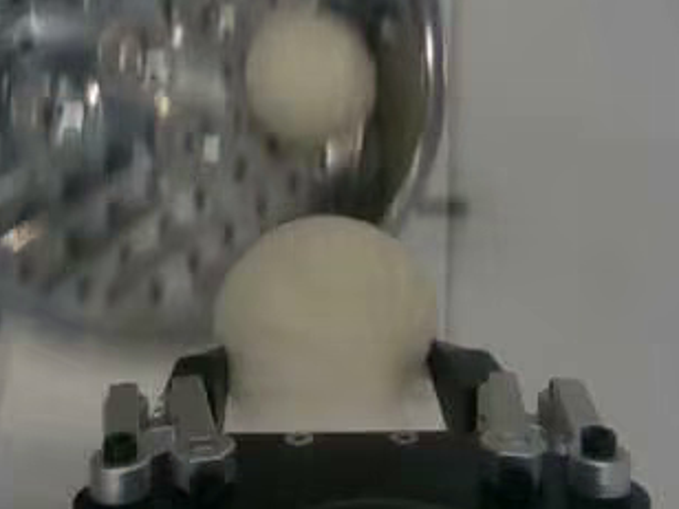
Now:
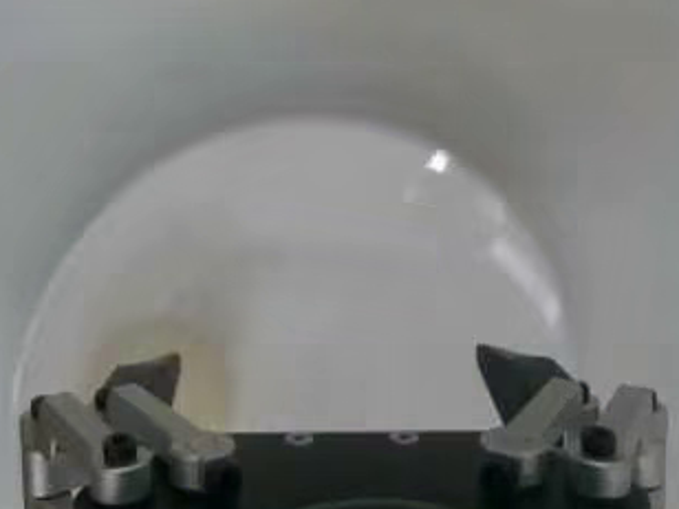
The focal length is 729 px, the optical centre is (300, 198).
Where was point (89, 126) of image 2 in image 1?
out of view
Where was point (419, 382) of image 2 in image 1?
out of view
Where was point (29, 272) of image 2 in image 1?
out of view
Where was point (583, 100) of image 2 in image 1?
hidden
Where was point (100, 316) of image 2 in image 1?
out of view
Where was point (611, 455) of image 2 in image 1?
on the gripper
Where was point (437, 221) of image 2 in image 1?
out of view
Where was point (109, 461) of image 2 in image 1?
on the gripper
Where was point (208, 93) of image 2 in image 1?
out of view
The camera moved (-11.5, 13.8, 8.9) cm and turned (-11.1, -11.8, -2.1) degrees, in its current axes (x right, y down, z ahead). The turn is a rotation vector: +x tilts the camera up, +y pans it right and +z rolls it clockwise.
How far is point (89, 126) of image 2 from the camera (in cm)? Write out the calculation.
Match in image 1: out of view, so can't triangulate
Depth by eye ≈ 37.8 cm
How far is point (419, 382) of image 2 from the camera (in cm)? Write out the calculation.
Match in image 1: out of view, so can't triangulate
Depth by eye ≈ 42.1 cm
